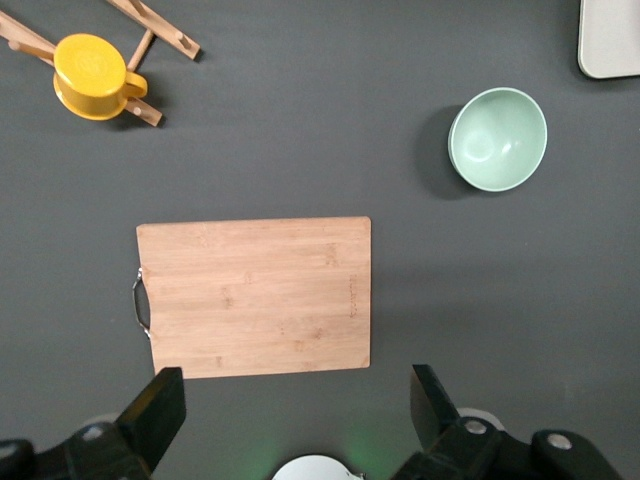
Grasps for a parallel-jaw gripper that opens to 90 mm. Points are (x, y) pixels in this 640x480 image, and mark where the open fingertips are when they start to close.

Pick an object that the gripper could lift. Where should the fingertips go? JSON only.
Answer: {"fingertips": [[468, 85], [489, 144]]}

